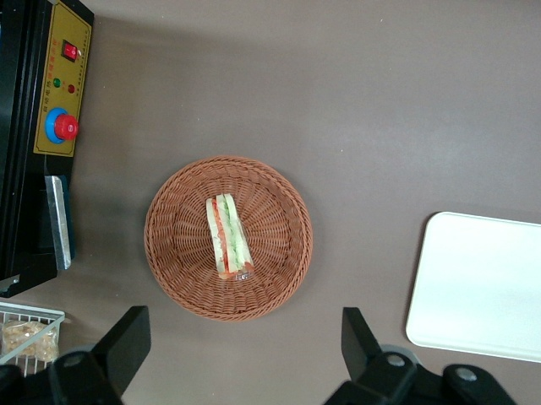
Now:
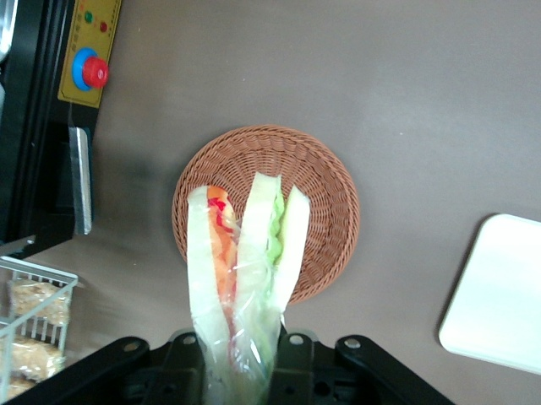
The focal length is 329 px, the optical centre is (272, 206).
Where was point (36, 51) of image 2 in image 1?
[12, 115]
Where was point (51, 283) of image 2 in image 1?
[40, 321]
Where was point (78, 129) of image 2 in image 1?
[53, 177]
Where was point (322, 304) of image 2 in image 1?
[293, 314]
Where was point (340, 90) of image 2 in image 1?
[282, 119]
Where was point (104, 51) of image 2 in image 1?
[73, 109]
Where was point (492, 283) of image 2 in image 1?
[445, 276]
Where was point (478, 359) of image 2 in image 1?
[446, 351]
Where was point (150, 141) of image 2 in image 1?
[121, 181]
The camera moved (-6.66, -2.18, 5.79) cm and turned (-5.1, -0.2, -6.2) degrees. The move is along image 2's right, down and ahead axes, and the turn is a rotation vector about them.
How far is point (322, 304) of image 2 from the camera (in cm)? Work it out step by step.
In image 1: (293, 314)
Lens distortion: small
With the camera's turn undone = (293, 314) rotated by (5.1, 0.2, 6.2) degrees = (284, 284)
Parallax in x = 284 − 322 = -38 px
Pixels from centre = 284 − 272 = 12 px
Depth = (focal length × move right − pixels from centre × move ahead) ÷ parallax = (329 × (-6.66) − 12 × 5.79) ÷ (-38) = (-2191.14 − 69.48) ÷ (-38) = -2260.62 ÷ (-38) = 59.5 cm
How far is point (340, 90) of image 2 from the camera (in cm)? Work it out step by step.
In image 1: (282, 119)
Lens distortion: small
With the camera's turn undone = (282, 119) rotated by (5.1, 0.2, 6.2) degrees = (295, 89)
Parallax in x = 295 − 340 = -45 px
Pixels from centre = 295 − 272 = 23 px
Depth = (focal length × move right − pixels from centre × move ahead) ÷ parallax = (329 × (-6.66) − 23 × 5.79) ÷ (-45) = (-2191.14 − 133.17) ÷ (-45) = -2324.31 ÷ (-45) = 51.7 cm
